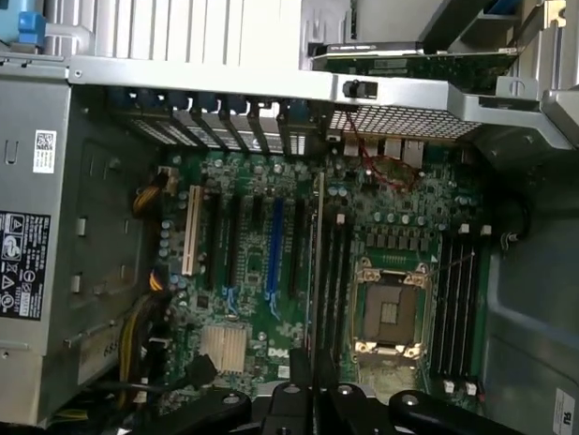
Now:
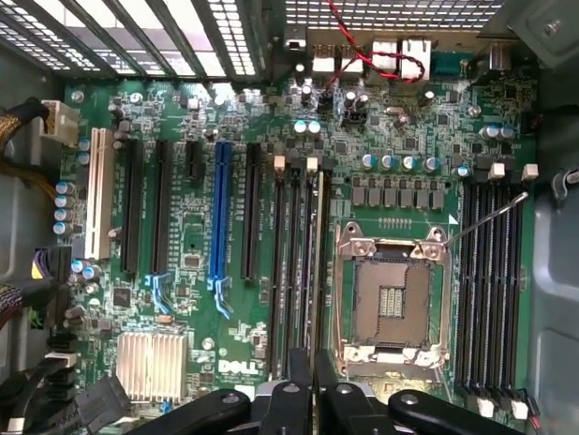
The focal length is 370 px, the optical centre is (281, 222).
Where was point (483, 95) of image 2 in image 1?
[459, 174]
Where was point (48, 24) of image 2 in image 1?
[182, 130]
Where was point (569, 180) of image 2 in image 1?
[510, 239]
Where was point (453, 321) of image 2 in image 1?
[431, 328]
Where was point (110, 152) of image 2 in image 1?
[201, 202]
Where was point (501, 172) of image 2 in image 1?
[467, 230]
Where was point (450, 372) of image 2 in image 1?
[427, 363]
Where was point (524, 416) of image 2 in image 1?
[473, 393]
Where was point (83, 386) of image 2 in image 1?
[173, 362]
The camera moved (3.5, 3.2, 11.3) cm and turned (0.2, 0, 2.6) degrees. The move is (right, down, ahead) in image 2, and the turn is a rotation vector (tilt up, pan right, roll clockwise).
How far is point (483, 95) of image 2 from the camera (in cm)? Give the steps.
In image 1: (459, 174)
Lens distortion: small
With the camera's turn undone = (459, 174) rotated by (-0.2, 0, -2.6) degrees = (457, 167)
Shift in y = 167 - 95 = 72 px
Pixels from centre = 167 - 222 = -55 px
Depth = (focal length × move down - pixels from centre × move ahead) / shift = (370 × 3.2 - (-55) × 11.3) / 72 = (1184 - (-621.5)) / 72 = 1805.5 / 72 = 25.1 cm
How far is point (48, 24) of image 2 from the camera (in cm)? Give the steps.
In image 1: (182, 130)
Lens distortion: small
With the camera's turn undone = (182, 130) rotated by (-0.2, 0, -2.6) degrees = (178, 136)
Shift in x = 178 - 48 = 130 px
Pixels from centre = 178 - 281 = -103 px
Depth = (focal length × move right - pixels from centre × move ahead) / shift = (370 × 3.5 - (-103) × 11.3) / 130 = (1295 - (-1163.9)) / 130 = 2458.9 / 130 = 18.9 cm
